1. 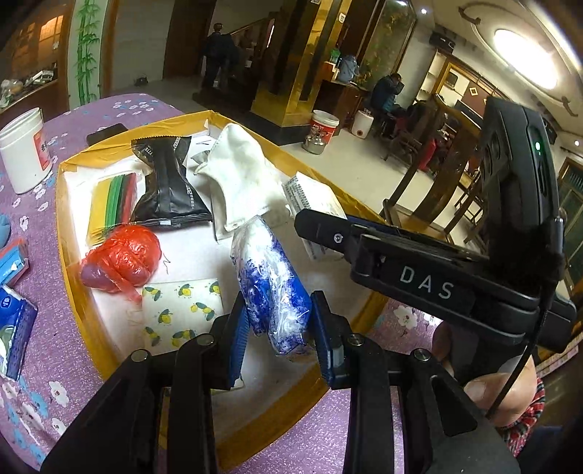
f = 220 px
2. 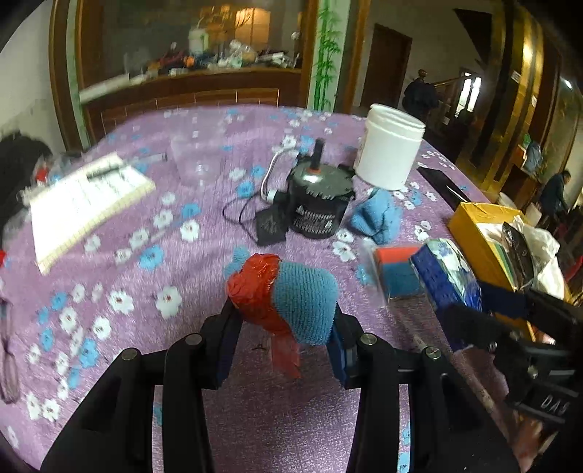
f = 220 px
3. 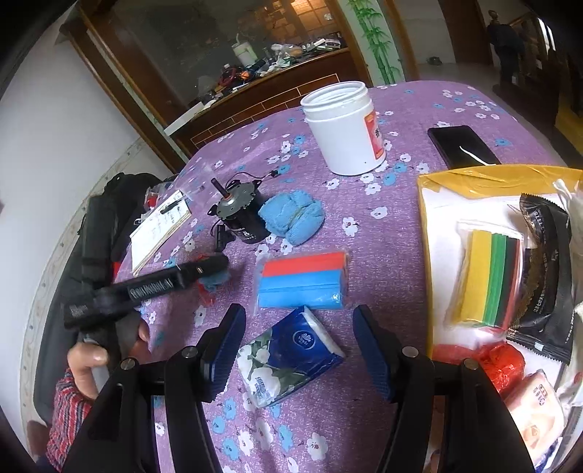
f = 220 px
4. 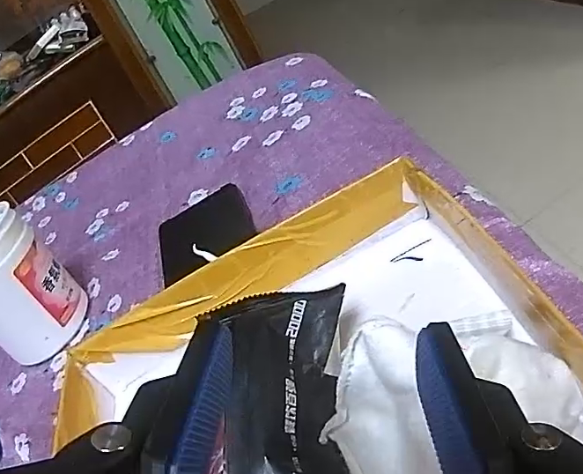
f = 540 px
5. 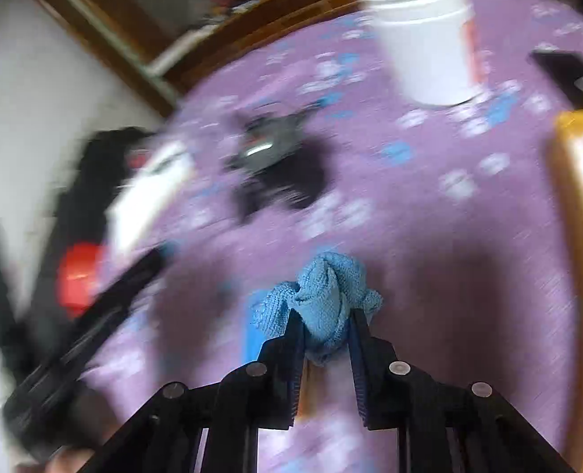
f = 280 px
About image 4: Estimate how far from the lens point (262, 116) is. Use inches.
21.4
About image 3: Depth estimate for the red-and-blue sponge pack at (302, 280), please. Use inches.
7.3
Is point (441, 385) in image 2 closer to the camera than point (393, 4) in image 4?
yes
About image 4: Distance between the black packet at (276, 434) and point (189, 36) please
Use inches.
49.7
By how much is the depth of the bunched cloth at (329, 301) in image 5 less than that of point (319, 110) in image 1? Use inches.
81.4
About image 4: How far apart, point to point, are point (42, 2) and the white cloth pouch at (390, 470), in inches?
52.3
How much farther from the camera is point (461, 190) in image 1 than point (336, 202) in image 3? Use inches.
102.8
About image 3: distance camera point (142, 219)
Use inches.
41.8
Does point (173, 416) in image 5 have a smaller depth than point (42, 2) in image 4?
yes
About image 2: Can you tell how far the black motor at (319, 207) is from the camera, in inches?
7.2
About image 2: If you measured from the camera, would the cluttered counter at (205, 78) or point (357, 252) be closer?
point (357, 252)
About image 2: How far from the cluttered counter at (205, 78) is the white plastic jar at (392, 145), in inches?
37.5
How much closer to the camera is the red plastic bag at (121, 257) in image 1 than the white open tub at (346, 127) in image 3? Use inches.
3.5
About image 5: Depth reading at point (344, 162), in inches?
8.5
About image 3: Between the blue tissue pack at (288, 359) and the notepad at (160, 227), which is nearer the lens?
blue tissue pack
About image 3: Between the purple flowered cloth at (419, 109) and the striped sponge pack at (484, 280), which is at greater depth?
purple flowered cloth
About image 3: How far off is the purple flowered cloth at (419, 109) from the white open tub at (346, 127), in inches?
9.1
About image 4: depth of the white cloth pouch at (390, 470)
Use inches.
6.3
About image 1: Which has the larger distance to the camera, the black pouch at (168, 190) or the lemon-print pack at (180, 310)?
black pouch
